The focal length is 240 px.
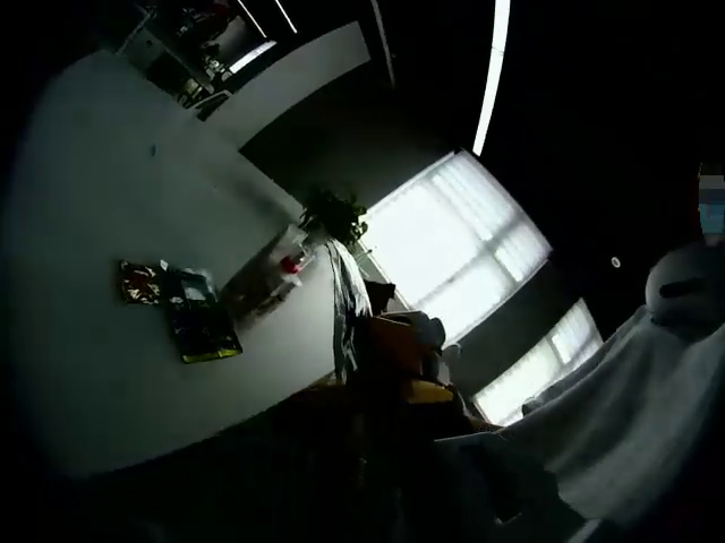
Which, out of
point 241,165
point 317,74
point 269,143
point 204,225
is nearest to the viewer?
point 204,225

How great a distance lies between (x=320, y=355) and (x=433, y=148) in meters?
2.889

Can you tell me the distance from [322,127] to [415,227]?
1.866 m

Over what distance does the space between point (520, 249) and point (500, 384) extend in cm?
151.1

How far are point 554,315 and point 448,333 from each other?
1.309m

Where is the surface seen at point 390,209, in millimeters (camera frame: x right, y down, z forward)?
(265, -707, 2690)

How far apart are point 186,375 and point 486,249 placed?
2.687m

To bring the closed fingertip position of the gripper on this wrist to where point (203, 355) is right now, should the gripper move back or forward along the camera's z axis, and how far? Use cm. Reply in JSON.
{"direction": "forward", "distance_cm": 12.4}

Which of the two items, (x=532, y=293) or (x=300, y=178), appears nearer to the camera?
(x=532, y=293)

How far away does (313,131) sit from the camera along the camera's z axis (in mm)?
2791

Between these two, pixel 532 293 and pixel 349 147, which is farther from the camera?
pixel 349 147

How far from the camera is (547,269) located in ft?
7.057

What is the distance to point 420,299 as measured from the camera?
2478 mm

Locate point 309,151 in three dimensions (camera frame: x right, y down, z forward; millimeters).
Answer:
(-753, -1578, 2804)

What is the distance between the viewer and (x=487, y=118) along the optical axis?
1667 mm

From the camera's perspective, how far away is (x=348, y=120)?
2.769 metres

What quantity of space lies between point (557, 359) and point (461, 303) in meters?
1.439

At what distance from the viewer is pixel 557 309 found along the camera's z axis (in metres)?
2.062

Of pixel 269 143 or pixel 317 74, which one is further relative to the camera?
pixel 269 143

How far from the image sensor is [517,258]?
2290 mm

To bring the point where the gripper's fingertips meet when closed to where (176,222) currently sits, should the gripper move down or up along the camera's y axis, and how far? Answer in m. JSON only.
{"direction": "up", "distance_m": 0.144}

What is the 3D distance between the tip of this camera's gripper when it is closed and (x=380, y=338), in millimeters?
29

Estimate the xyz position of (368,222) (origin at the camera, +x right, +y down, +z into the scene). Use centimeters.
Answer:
(1.7, -56.2, 271.6)

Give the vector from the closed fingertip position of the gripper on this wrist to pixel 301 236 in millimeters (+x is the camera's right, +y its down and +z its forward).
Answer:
(-103, -106, 253)

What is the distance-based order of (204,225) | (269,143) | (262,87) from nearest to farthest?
(204,225) < (262,87) < (269,143)

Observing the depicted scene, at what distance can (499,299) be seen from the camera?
228.7 cm

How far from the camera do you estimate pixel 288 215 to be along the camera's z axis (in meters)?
1.194
